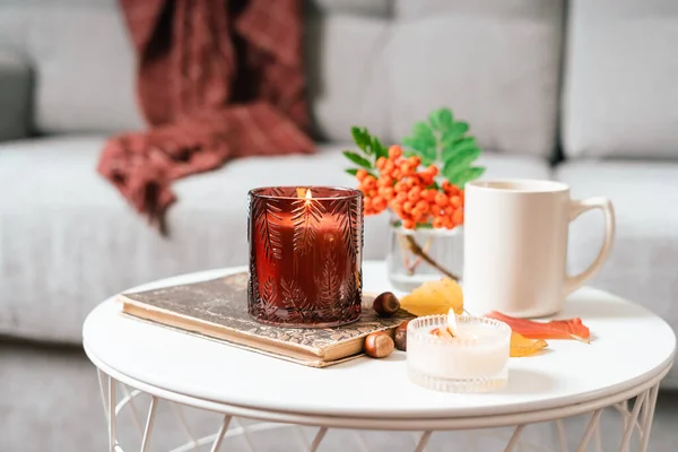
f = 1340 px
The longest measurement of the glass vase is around 7 cm.
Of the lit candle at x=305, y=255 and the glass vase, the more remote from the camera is the glass vase.
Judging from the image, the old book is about 21 cm long.
